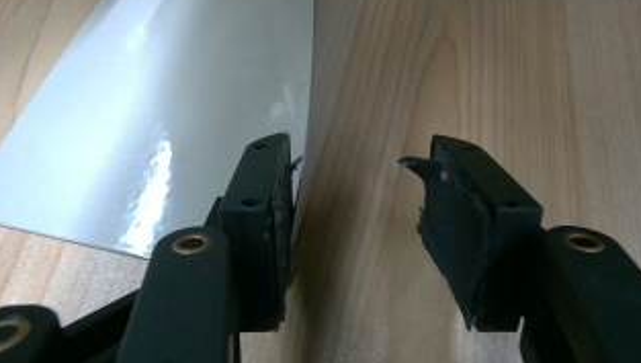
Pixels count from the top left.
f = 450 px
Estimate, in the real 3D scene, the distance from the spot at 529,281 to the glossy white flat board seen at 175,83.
Approx. 103 millimetres.

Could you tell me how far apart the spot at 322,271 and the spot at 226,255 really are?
Approx. 47 millimetres.

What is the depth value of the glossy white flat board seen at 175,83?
Approx. 126 millimetres.

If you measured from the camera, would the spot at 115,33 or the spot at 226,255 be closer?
The spot at 226,255.

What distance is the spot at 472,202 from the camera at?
Approx. 75 millimetres.

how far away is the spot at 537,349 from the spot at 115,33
Approx. 141 millimetres.

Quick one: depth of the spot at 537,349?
Approx. 66 millimetres.

